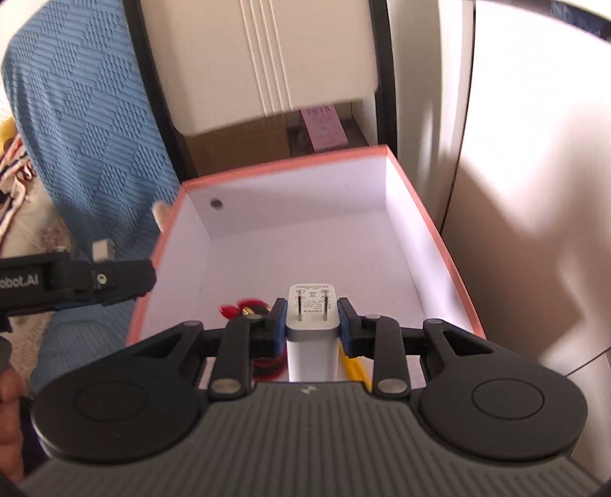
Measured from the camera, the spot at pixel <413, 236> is 31cm away.
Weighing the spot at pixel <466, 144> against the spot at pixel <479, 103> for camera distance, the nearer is the spot at pixel <479, 103>.
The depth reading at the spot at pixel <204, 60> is 28cm.
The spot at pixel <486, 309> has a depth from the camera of 37cm.
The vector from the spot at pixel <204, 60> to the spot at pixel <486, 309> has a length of 52cm.
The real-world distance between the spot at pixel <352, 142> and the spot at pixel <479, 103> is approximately 87cm.
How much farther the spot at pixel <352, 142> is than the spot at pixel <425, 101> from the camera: 71cm.
